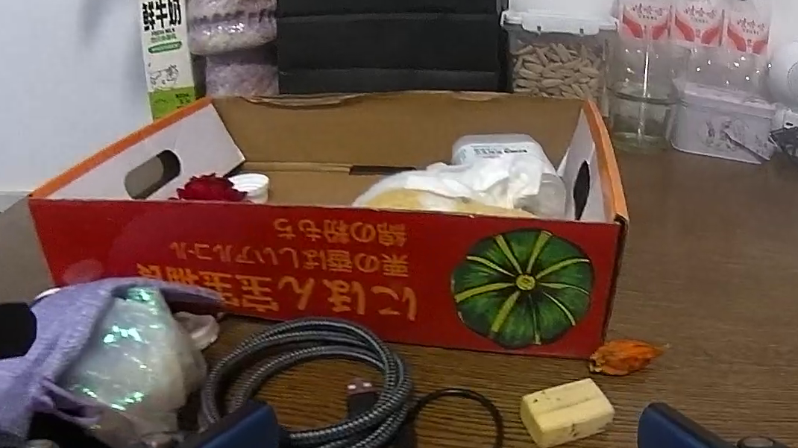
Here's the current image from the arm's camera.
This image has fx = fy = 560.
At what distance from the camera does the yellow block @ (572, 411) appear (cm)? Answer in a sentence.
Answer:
The yellow block @ (572, 411) sits 20.6 centimeters from the camera.
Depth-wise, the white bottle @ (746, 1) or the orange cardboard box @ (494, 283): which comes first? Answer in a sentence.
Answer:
Comparing the white bottle @ (746, 1) and the orange cardboard box @ (494, 283), the smaller distance from the camera belongs to the orange cardboard box.
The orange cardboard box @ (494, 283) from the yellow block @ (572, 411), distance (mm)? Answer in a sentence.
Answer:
A string stretched from the orange cardboard box @ (494, 283) to the yellow block @ (572, 411) would measure 63 millimeters.
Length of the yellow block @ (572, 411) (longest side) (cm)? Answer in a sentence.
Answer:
At full length, the yellow block @ (572, 411) measures close to 3.5 centimeters.
